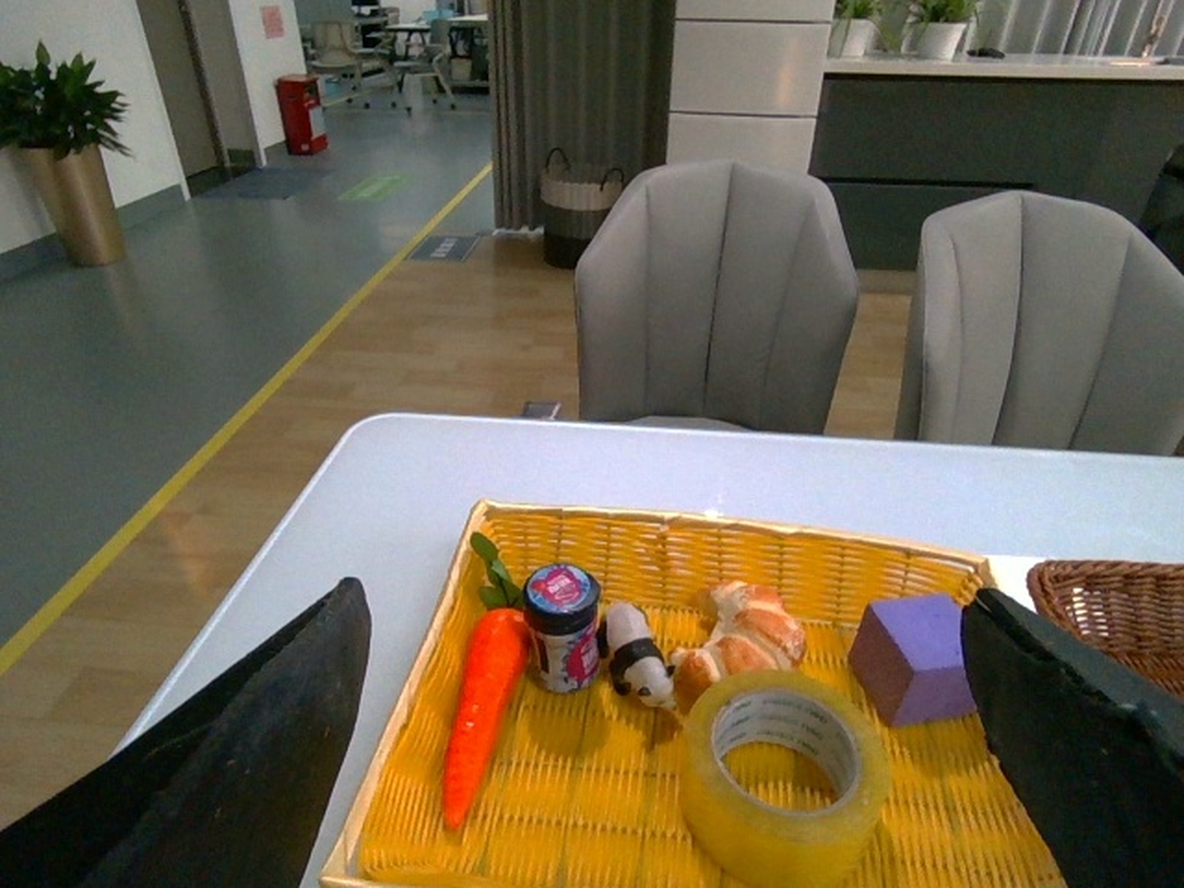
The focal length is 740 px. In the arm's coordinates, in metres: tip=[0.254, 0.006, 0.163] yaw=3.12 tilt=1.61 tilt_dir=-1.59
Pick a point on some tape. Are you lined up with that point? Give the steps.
Tape: pixel (768, 838)
Spot straight below the gripper: below the picture
Error right in the picture ≈ 0.090 m
Error up in the picture ≈ 0.157 m
Picture right, in the arm's axes = (cos(yaw), sin(yaw)) = (cos(3.12), sin(3.12)) = (-1.000, 0.022)
Picture up, in the arm's axes = (-sin(yaw), cos(yaw)) = (-0.022, -1.000)
Move = error right · picture right + error up · picture up = 0.090 · (-1.000, 0.022) + 0.157 · (-0.022, -1.000) = (-0.093, -0.155) m
Target = tip + move = (0.254, 0.006) + (-0.093, -0.155) = (0.161, -0.149) m
Length of the move = √((-0.093)² + (-0.155)²) = 0.181 m
Lined up (within 0.02 m)? 0.181 ≥ 0.02, so no
